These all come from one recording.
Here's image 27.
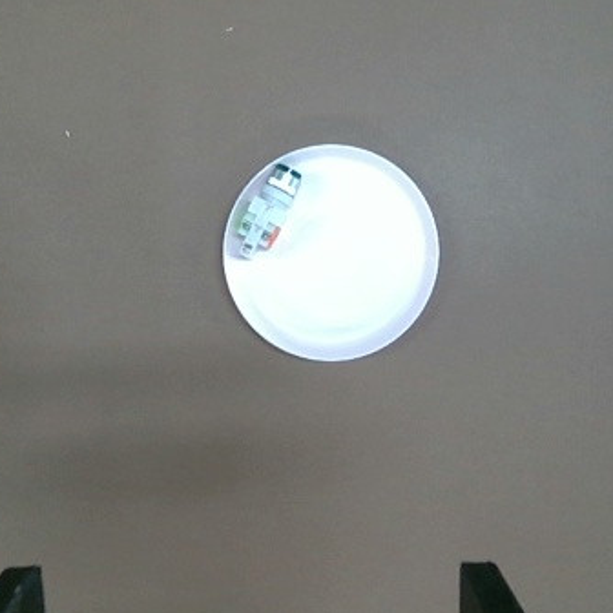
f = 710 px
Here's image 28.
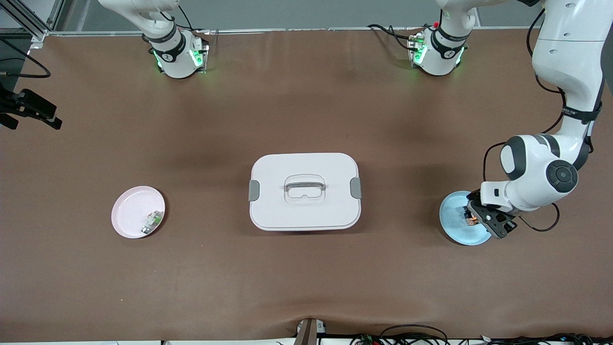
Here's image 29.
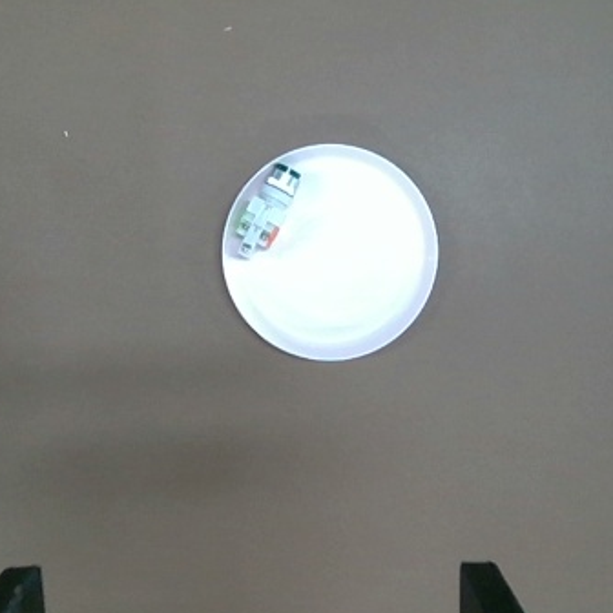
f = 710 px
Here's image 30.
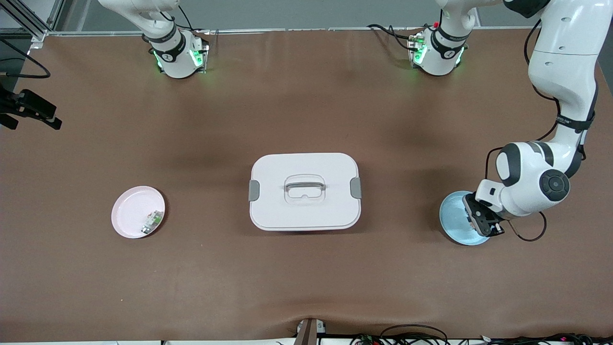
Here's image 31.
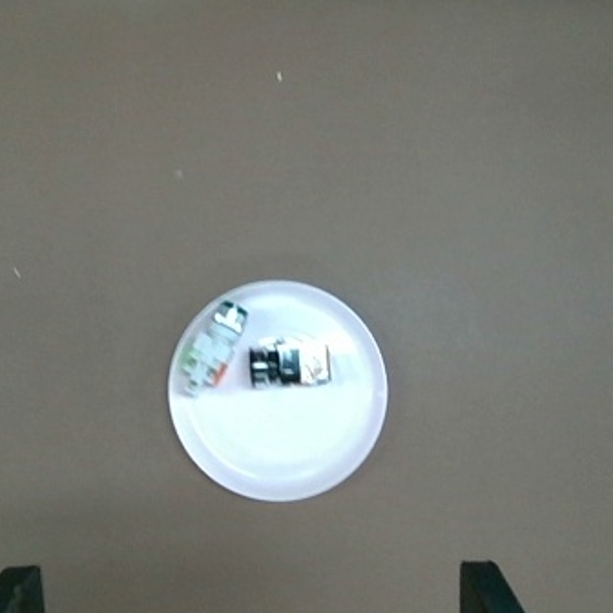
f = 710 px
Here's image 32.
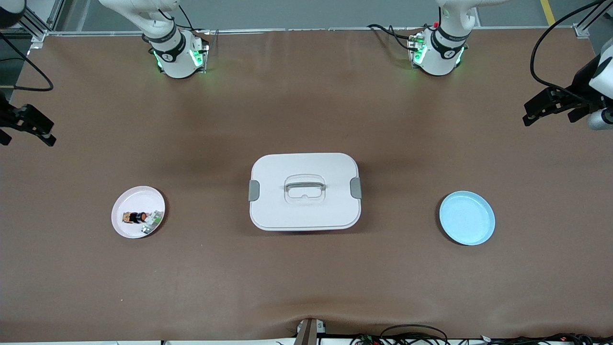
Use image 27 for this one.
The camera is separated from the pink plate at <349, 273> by 620 mm.
